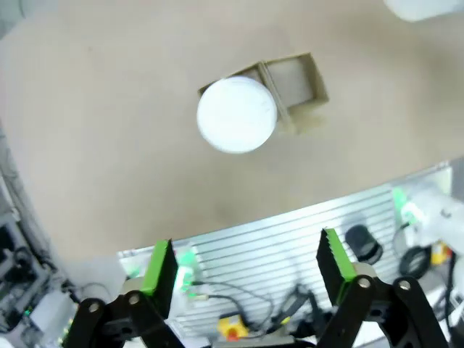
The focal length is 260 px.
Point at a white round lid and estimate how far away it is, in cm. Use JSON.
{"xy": [237, 109], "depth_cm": 28.9}
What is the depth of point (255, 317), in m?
0.803
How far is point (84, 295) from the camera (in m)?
1.778
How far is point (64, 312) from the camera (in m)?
1.662
